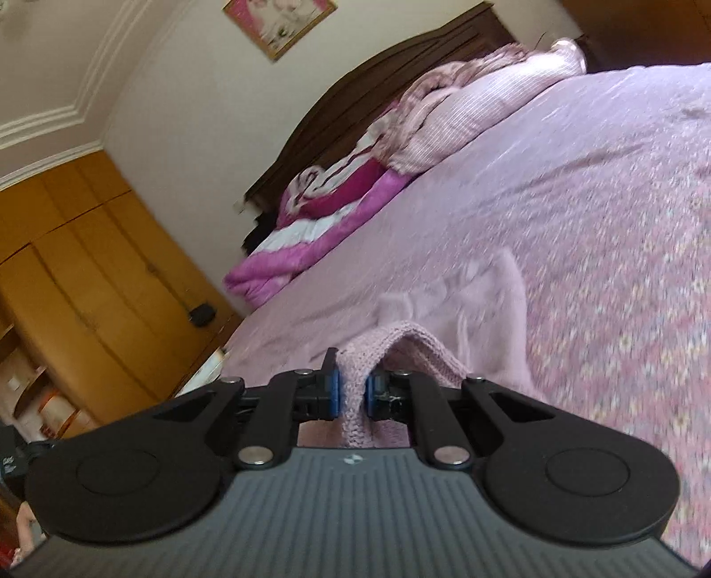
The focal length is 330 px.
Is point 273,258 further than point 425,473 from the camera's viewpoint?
Yes

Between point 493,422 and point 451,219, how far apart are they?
537mm

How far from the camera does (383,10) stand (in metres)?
1.572

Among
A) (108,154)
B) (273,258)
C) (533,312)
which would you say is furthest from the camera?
(108,154)

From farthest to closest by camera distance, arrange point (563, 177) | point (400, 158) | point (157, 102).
1. point (157, 102)
2. point (400, 158)
3. point (563, 177)

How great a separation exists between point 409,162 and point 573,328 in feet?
3.301

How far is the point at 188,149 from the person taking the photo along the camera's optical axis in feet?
7.476

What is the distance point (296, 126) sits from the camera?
81.29 inches

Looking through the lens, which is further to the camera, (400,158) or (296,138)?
(296,138)

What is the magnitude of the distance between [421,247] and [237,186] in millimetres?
2164

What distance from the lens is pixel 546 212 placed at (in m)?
0.341

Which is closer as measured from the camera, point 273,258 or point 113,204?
point 273,258

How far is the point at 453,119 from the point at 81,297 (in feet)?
8.157

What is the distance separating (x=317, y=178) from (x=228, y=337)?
1.622 metres

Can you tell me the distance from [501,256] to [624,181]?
175 mm

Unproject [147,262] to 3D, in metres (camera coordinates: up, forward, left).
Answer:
(0.128, 2.363, 1.721)

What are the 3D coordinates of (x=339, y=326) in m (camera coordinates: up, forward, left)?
(-0.075, 0.508, 0.024)

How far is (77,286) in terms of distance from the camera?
1.753 meters

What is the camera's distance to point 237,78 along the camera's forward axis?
1.952m

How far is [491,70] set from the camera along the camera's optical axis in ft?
3.283

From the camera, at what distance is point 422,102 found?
113.6 cm

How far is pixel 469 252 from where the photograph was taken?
0.412 meters

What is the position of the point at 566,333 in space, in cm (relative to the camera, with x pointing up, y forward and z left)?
(-4.0, 19.9, -15.1)
